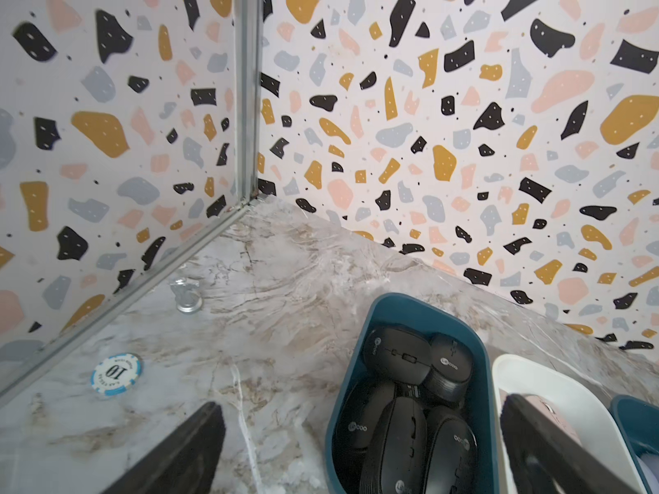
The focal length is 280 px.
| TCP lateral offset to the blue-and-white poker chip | Left: 25 cm |
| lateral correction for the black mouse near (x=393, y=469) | Right |
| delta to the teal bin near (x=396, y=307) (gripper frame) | Right: 6 cm, then down: 15 cm, then forward: 26 cm |
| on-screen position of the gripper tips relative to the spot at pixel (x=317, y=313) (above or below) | Below |
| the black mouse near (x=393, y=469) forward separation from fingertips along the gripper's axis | 7 cm |
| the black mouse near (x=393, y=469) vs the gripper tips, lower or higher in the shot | Lower |
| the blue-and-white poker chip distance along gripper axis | 15 cm |
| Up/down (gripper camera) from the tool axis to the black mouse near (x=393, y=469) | Down |
